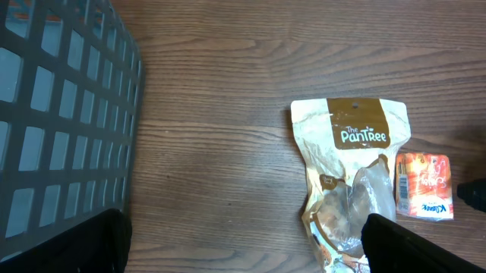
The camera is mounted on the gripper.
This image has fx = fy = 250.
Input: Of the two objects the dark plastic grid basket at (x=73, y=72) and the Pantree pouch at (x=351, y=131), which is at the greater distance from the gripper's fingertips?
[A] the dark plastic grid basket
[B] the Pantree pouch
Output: [B] the Pantree pouch
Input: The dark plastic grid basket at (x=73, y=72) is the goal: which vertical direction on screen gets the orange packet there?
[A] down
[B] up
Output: [B] up
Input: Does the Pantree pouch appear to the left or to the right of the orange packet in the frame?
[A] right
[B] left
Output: [B] left
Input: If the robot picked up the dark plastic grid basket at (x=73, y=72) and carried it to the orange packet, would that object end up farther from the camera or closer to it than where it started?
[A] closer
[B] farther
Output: [B] farther
